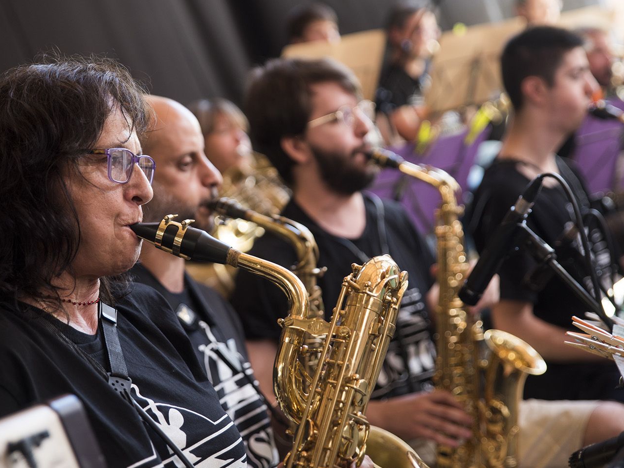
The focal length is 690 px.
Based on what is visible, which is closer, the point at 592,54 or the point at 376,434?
the point at 376,434

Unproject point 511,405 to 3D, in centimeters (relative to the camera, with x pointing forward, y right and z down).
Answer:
(273, 79, 68)

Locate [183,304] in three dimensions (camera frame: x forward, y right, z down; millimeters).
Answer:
(2214, -413, 228)

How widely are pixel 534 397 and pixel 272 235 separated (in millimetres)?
1433

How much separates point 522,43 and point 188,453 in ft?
9.51

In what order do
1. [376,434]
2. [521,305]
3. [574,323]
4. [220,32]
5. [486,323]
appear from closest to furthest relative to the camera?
[574,323]
[376,434]
[521,305]
[486,323]
[220,32]

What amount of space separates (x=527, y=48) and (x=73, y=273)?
2826 millimetres

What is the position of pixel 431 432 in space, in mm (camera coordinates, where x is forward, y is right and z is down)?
(2540, 438, 731)

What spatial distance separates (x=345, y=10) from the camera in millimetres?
7439

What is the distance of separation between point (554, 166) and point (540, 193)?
565mm

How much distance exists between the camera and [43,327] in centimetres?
148

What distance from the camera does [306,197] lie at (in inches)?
123

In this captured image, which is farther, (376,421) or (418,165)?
(418,165)

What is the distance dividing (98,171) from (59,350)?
420 mm

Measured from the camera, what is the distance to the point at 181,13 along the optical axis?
5766mm

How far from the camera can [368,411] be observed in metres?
2.61

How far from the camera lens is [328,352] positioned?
5.84 ft

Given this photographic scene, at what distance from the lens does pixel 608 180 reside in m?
4.58

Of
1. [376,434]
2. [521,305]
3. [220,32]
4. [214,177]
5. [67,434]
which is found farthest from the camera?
[220,32]

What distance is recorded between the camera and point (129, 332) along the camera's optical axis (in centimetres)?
174

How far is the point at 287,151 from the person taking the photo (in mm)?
3185

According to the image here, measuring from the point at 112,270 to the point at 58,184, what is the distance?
0.24 meters

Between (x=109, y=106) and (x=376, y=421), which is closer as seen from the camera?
(x=109, y=106)
